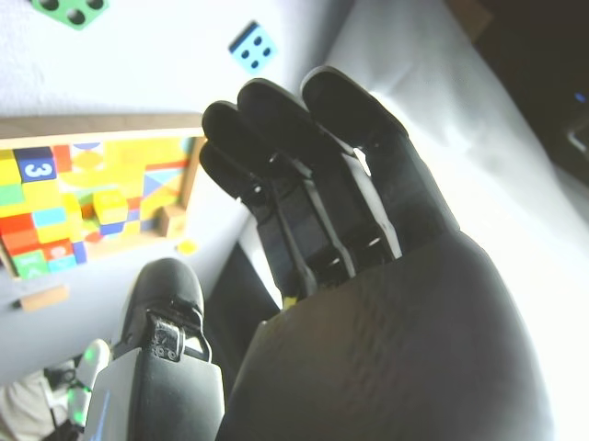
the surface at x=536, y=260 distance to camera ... 0.295 meters
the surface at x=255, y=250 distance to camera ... 0.623 meters
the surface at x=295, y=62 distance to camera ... 0.370 meters
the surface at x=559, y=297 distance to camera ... 0.293 meters
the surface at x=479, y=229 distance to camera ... 0.318 meters
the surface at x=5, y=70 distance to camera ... 0.216 meters
